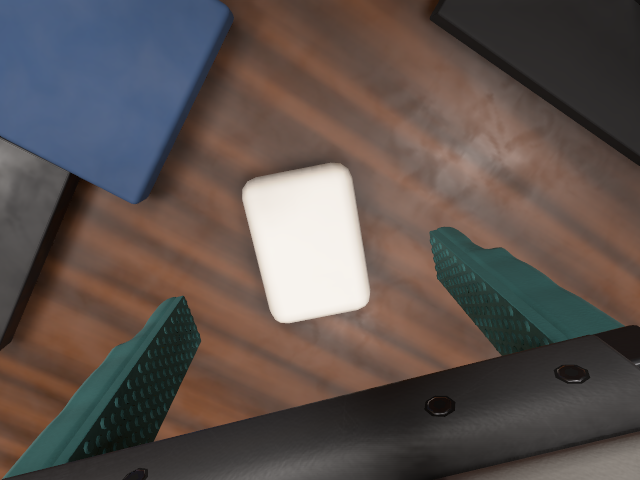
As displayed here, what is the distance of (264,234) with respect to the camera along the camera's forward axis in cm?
32.5

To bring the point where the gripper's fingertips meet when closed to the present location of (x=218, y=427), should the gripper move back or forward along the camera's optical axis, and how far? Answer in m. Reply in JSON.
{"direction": "back", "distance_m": 0.111}

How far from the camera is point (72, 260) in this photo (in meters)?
0.353

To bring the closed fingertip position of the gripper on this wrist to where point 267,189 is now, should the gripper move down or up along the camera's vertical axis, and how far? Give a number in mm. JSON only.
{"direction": "up", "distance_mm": 60}

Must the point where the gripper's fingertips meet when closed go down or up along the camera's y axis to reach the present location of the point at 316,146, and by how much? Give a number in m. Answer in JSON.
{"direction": "up", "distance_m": 0.098}

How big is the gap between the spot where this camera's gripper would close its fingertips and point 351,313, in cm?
20.7

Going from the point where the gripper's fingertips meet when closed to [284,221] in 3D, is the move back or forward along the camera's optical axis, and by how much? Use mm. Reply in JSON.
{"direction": "forward", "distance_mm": 138}

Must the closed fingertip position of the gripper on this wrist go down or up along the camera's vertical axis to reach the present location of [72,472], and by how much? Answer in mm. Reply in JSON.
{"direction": "down", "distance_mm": 19}

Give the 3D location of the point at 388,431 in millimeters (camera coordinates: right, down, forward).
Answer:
(10, 29, 62)

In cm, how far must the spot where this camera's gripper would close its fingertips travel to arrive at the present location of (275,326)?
21.1

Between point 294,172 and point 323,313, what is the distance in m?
0.121

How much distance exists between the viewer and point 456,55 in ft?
1.055

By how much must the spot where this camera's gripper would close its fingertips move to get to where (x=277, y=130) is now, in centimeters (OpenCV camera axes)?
(-3.1, -10.9, 14.6)

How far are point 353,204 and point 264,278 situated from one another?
9.6cm

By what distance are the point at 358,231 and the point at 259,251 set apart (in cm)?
8.2

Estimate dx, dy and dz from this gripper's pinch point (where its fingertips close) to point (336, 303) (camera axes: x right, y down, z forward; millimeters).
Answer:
(17, 32, 162)

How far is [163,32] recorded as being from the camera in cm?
28.0

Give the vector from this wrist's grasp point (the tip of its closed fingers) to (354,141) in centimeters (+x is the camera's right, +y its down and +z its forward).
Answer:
(3.2, -10.2, 15.2)

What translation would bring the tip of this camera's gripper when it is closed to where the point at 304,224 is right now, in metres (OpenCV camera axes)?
(-0.009, -0.033, 0.140)

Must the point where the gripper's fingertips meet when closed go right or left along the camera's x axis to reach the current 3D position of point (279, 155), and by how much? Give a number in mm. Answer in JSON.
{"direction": "left", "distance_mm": 29}
